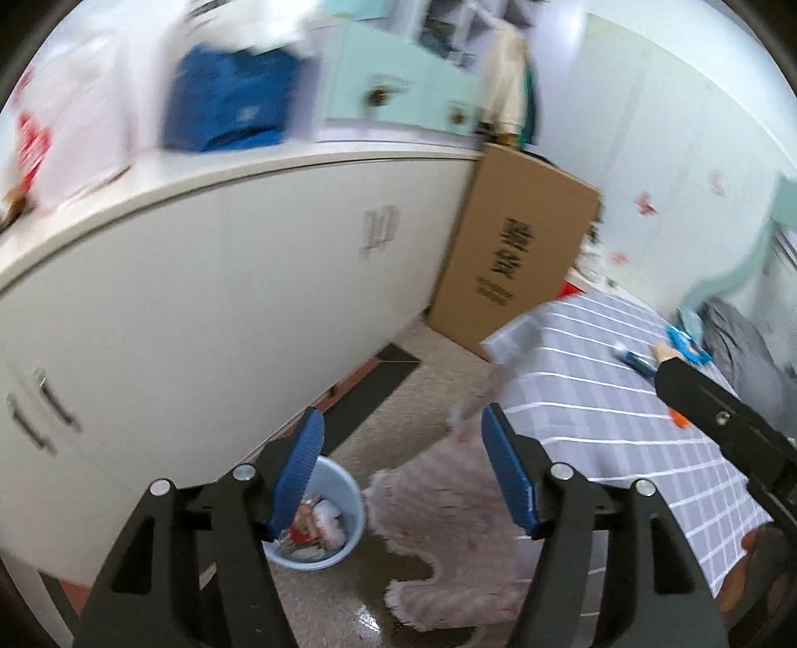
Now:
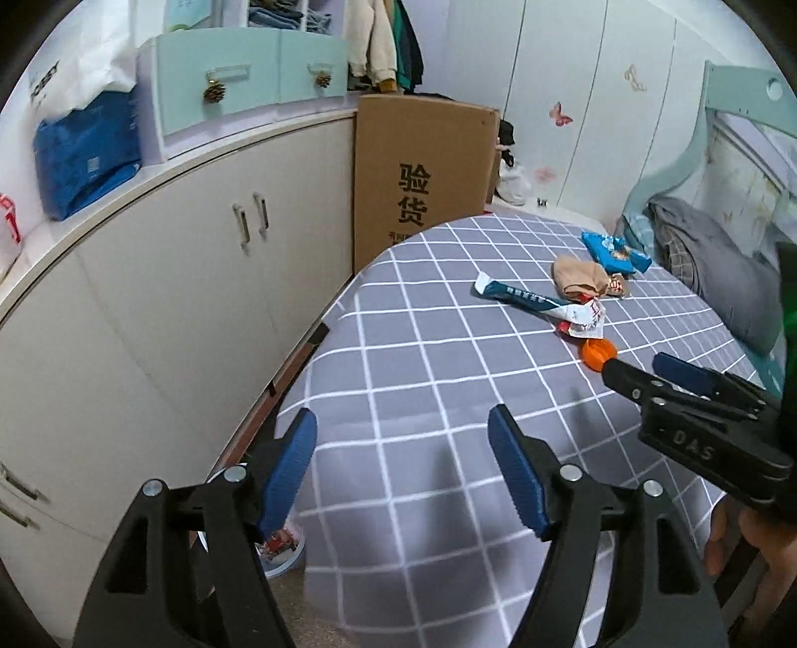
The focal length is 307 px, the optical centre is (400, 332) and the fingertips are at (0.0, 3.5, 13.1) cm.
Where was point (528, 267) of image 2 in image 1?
[637, 345]
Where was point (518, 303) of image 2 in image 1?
[636, 370]
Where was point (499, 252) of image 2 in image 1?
[621, 329]
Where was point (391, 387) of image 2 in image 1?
[584, 407]
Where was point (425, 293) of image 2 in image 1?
[587, 347]
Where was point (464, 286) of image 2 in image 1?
[606, 348]
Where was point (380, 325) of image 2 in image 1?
[568, 363]
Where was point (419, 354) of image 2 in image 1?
[594, 389]
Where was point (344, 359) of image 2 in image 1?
[554, 380]
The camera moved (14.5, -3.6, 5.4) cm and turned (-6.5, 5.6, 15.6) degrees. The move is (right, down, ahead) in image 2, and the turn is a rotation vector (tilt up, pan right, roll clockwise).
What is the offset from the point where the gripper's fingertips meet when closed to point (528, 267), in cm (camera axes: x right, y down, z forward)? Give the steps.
Same point in image 1: (637, 345)
Lens distortion: too large to triangulate
Estimated depth ≈ 29.4 cm
Right of the camera ≈ 13.4 cm
Down from the camera ≈ -6.7 cm
From the fingertips = (right, down, depth) - fingertips = (13.4, -6.7, 29.4) - (0.0, 3.5, 13.1) = (13.4, -10.2, 16.3) cm
Would closing now pinch that exact spot? no
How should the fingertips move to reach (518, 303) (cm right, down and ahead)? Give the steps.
Same point in image 1: (636, 370)
Lens distortion: too large to triangulate
Estimated depth ≈ 25.1 cm
Right of the camera ≈ 10.2 cm
Down from the camera ≈ -2.5 cm
From the fingertips = (right, down, depth) - fingertips = (10.2, -2.5, 25.1) - (0.0, 3.5, 13.1) = (10.2, -6.0, 12.0) cm
Would closing now pinch that exact spot? no
